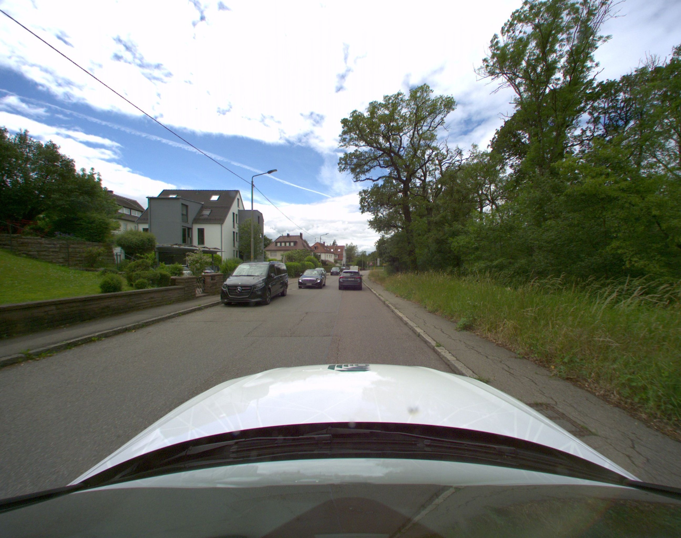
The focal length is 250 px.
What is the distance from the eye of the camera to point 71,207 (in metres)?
12.2

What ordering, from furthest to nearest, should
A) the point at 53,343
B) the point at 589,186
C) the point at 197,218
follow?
the point at 197,218 > the point at 589,186 > the point at 53,343

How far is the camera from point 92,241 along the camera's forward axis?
12974 mm

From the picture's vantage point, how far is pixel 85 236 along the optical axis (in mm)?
12604

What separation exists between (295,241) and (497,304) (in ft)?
233

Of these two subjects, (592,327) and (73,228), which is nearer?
(592,327)

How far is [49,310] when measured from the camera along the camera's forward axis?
6.03m

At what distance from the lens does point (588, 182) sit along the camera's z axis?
7.05 meters

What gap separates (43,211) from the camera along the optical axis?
12856 mm

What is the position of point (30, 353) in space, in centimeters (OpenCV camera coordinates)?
(-551, 148, 446)

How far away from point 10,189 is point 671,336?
20.7 m

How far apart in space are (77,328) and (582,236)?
14.9m

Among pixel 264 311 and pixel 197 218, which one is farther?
pixel 197 218

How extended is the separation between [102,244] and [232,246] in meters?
26.2

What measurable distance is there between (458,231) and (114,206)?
23.6 meters

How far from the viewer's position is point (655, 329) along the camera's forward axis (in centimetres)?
316

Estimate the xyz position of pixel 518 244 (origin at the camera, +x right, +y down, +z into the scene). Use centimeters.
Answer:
(810, -107, 1190)

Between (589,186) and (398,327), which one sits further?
(589,186)

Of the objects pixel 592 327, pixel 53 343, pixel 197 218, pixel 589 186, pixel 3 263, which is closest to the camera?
pixel 592 327

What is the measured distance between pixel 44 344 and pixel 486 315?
28.4 ft

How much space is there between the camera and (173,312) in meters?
8.30

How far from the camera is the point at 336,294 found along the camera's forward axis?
14799 millimetres

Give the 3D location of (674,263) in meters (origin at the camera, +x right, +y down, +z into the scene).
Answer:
(9.01, -0.10, 6.99)
